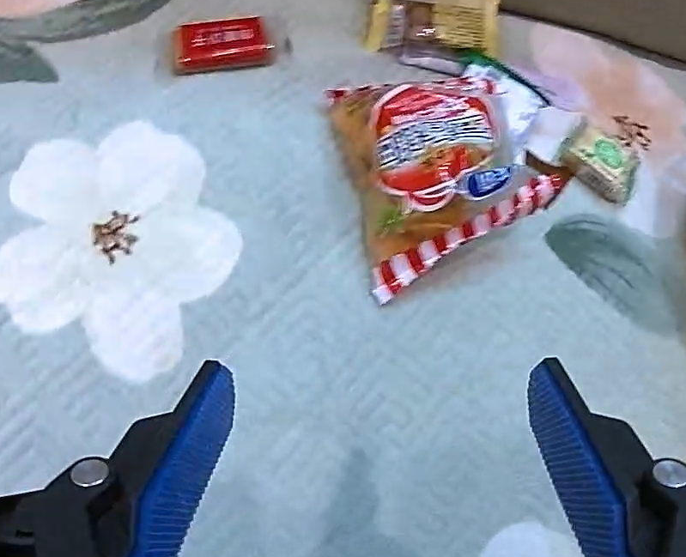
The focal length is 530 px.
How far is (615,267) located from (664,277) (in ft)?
0.14

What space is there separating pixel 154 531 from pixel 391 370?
183 mm

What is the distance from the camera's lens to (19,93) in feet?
0.86

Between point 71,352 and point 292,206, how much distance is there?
0.13 metres

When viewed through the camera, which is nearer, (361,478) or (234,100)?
(361,478)

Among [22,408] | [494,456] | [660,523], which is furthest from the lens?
[494,456]

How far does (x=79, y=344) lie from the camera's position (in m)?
0.22

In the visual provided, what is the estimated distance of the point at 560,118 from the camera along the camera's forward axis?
339mm

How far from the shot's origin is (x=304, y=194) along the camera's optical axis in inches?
10.82

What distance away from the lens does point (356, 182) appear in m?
0.28

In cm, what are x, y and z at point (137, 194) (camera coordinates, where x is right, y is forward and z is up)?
(-10.5, 25.6, 4.1)

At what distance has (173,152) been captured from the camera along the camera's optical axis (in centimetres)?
26.9

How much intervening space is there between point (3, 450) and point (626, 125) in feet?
1.47

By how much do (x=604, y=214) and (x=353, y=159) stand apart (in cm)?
16.7

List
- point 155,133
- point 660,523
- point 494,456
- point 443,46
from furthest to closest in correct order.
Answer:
point 443,46, point 155,133, point 494,456, point 660,523

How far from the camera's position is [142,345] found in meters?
0.23

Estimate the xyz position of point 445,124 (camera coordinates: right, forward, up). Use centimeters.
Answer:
(5.1, 25.3, 7.6)

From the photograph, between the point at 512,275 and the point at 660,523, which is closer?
the point at 660,523

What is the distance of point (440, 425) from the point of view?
24.2 centimetres

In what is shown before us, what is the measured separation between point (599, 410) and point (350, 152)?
198mm

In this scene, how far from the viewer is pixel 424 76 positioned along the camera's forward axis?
12.65 inches

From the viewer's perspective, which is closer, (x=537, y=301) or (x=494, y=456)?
(x=494, y=456)

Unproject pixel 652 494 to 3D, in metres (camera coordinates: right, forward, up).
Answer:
(0.047, 0.068, -0.035)
